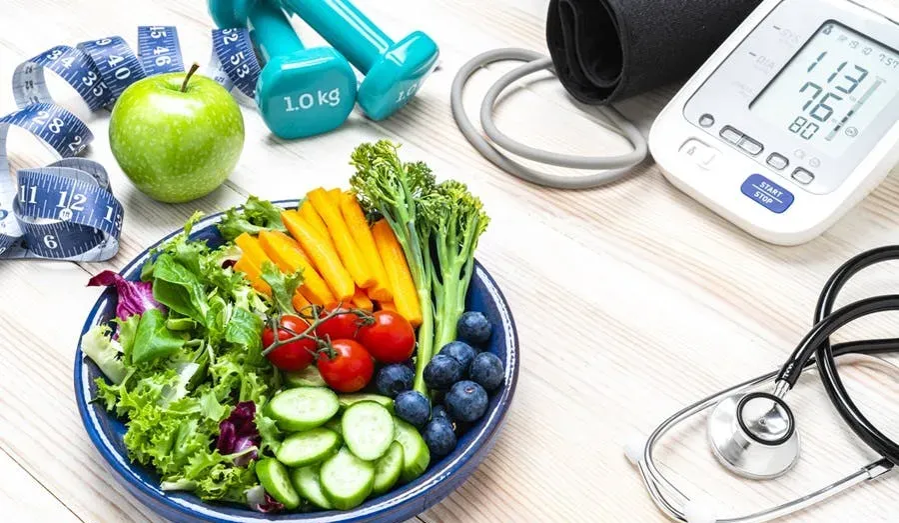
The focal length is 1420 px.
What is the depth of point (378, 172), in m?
0.761
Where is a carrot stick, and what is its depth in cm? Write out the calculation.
Location: (366, 246)
Edges: (345, 193), (387, 300)
Span in pixels = sqrt((387 - 345)^2 + (300 - 193)^2) = 115 px
Real span ≈ 6.1 cm
Distance = focal length * real span / span in pixels = 1420 * 6.1 / 115 = 75.3 cm
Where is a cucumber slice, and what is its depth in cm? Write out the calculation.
Location: (303, 408)
Edges: (269, 413), (338, 403)
Span in pixels = sqrt((338 - 269)^2 + (413 - 403)^2) = 70 px
Real span ≈ 3.2 cm
Distance = focal length * real span / span in pixels = 1420 * 3.2 / 70 = 64.9 cm
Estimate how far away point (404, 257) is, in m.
0.755
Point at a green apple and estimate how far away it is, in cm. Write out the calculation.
Location: (176, 135)
Edges: (109, 127), (243, 144)
Span in pixels = sqrt((243 - 109)^2 + (144 - 127)^2) = 135 px
Real span ≈ 7.6 cm
Distance = focal length * real span / span in pixels = 1420 * 7.6 / 135 = 79.9 cm
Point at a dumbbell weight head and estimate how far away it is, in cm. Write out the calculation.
Location: (306, 92)
Edges: (259, 110), (355, 75)
Span in pixels = sqrt((355 - 259)^2 + (110 - 75)^2) = 102 px
Real span ≈ 6.1 cm
Distance = focal length * real span / span in pixels = 1420 * 6.1 / 102 = 84.9 cm
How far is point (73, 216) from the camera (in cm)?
78.7
